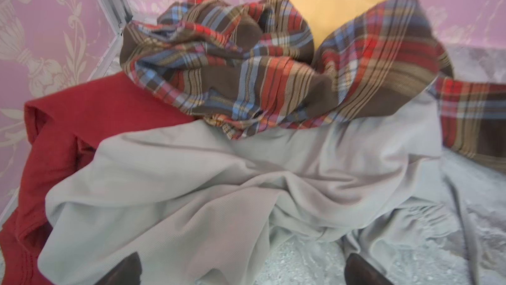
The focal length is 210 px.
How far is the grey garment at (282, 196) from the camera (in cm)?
18.7
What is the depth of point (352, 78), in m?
0.20
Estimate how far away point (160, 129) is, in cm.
19.4
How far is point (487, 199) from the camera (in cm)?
25.3
